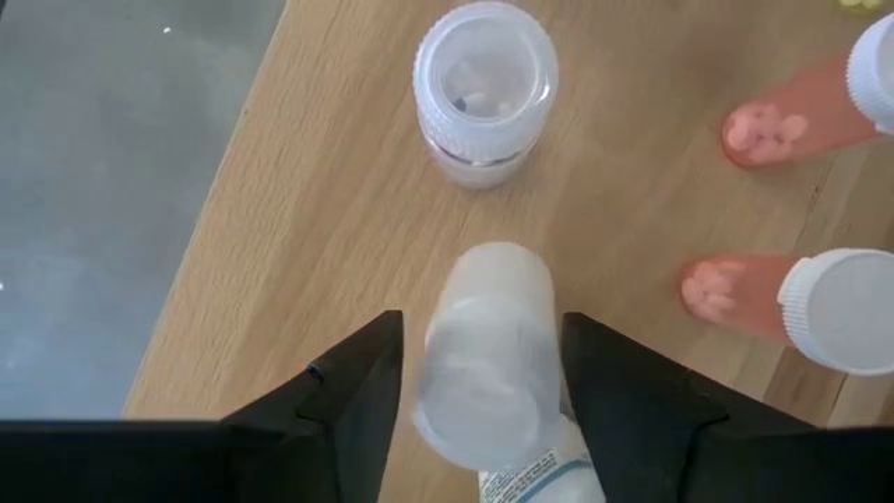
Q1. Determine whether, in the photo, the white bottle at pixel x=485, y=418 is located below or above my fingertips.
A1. The white bottle at pixel x=485, y=418 appears below the fingertips in the photo.

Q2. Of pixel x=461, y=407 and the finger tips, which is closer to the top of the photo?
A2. The finger tips are nearer the top of the photo than pixel x=461, y=407.

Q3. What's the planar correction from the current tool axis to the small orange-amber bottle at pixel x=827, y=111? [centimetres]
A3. Move the gripper 8 cm to the right and 5 cm up.

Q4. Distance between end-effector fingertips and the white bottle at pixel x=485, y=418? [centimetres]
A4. Distance is 2 cm.

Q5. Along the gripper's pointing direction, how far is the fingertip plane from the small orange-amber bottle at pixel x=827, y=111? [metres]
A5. 0.02 m forward.

